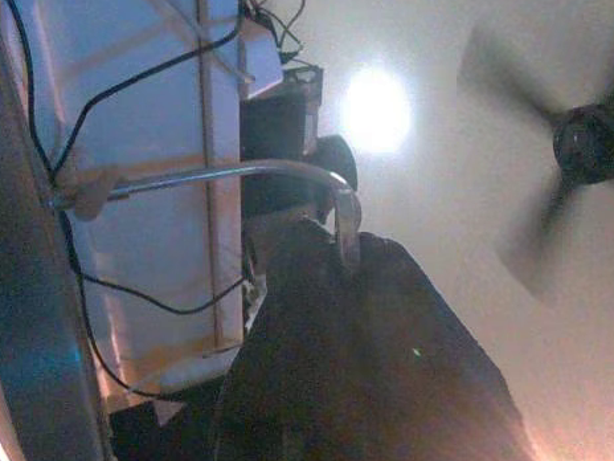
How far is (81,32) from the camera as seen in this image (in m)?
0.520

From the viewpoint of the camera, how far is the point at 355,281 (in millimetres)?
80

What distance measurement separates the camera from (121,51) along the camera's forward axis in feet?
1.800

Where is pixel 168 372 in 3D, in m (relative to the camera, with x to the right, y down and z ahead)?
(-0.194, 0.198, 0.742)

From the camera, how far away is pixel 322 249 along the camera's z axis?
86mm

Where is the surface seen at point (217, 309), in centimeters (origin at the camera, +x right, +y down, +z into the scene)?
(-13.9, 12.1, 81.7)

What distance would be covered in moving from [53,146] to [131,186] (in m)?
0.091

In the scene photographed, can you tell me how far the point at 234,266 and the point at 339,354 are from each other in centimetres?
71.2

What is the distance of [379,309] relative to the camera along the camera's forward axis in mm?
76

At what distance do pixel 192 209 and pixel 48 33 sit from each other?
279 mm

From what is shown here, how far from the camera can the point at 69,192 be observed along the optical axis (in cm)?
54.9

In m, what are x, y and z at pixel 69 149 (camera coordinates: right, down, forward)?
(-0.251, -0.086, 0.548)

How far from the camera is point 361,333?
7.2 centimetres

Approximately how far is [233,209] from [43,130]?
0.257 metres

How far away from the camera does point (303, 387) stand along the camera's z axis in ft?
0.215

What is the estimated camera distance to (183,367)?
75.1 centimetres
